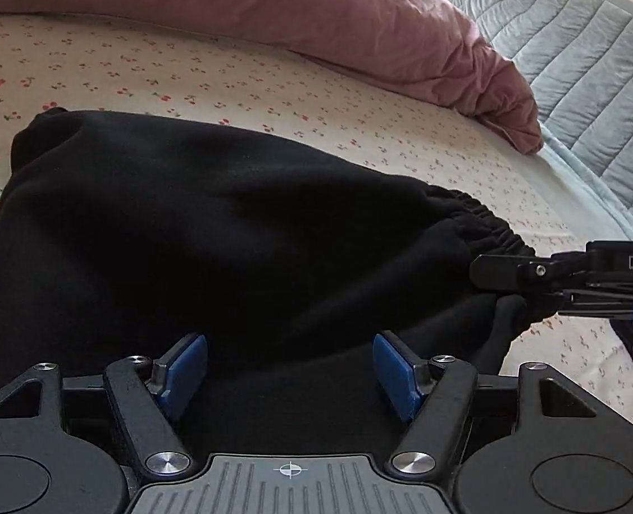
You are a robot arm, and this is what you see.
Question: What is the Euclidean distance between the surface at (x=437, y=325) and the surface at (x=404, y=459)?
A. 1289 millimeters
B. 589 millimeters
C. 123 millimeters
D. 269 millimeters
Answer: C. 123 millimeters

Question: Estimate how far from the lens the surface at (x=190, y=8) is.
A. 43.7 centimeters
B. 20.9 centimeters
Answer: A. 43.7 centimeters

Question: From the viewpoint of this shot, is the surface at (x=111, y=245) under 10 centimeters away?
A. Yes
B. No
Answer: B. No

